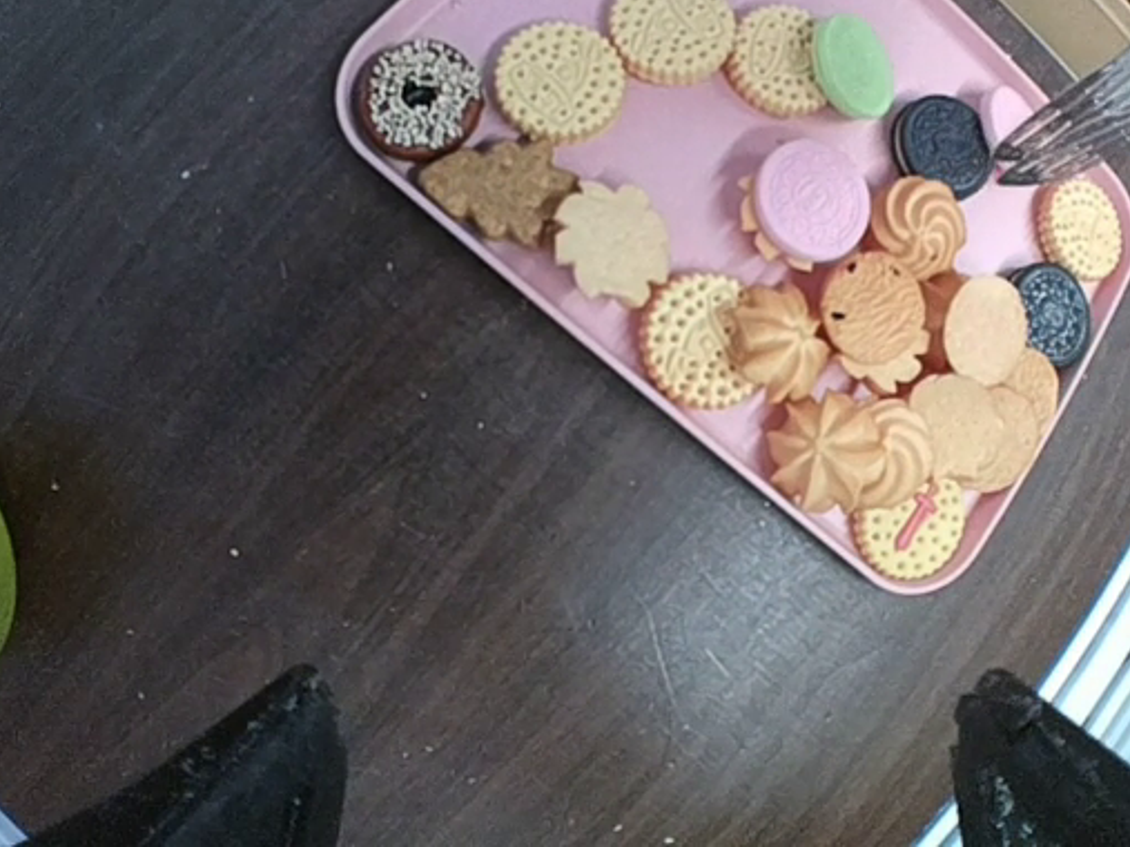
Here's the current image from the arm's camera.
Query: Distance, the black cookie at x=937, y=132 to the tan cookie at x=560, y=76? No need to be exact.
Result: 15 centimetres
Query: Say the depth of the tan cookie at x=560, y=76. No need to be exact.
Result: 26 centimetres
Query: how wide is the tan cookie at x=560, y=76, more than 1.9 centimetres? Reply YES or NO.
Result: YES
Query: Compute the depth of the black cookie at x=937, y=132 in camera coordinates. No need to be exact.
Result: 28 centimetres
